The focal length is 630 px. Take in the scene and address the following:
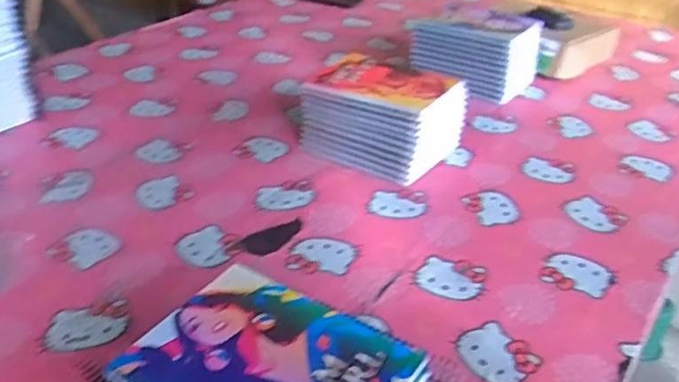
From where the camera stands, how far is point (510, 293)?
0.722 m

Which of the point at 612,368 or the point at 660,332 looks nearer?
the point at 612,368

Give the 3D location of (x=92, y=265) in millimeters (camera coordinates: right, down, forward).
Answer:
(-296, 90, 761)

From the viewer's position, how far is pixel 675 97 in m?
1.297

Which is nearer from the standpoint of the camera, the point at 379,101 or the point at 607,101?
the point at 379,101

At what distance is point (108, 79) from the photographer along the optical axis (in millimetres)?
1287

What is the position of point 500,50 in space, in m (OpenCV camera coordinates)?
(0.296, -0.259, 1.152)

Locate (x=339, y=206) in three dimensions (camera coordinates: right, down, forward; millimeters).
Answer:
(0, 22, 881)

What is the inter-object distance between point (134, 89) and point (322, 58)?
379 mm

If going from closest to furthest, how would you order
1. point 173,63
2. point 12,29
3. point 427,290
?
1. point 427,290
2. point 12,29
3. point 173,63

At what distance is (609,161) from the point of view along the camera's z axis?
1008 mm

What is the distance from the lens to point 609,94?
126.2 cm

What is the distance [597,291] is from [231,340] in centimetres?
45.9

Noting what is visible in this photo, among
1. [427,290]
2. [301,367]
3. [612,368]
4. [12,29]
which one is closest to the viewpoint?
[301,367]

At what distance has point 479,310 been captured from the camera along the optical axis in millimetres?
693

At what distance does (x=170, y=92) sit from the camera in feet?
4.069

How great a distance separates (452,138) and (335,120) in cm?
19.6

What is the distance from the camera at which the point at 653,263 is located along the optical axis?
2.528ft

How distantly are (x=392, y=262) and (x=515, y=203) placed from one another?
0.232 m

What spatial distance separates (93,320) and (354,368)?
0.348 metres

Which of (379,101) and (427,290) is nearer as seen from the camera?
(427,290)

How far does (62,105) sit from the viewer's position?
44.56 inches

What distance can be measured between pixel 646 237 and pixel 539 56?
0.567m
